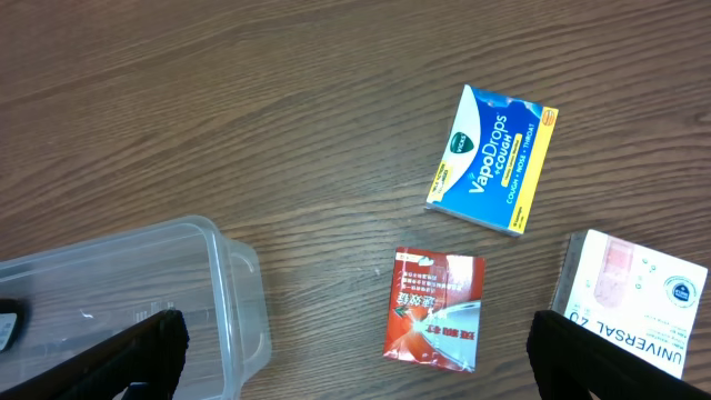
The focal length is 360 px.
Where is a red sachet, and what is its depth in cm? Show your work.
Position in the image: (437, 308)
Endpoints: (429, 365), (442, 253)
Size in the image = √((442 − 429)² + (365 − 253)²) = 113 px
Real size ≈ 8.5 cm
Depth = focal length × real size ÷ size in the image = 360 × 8.5 ÷ 113 = 27.1 cm
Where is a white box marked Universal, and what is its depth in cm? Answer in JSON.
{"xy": [643, 295], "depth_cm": 25.4}
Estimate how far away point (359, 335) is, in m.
0.31
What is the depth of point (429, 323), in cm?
27.8
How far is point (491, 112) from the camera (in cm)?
30.8
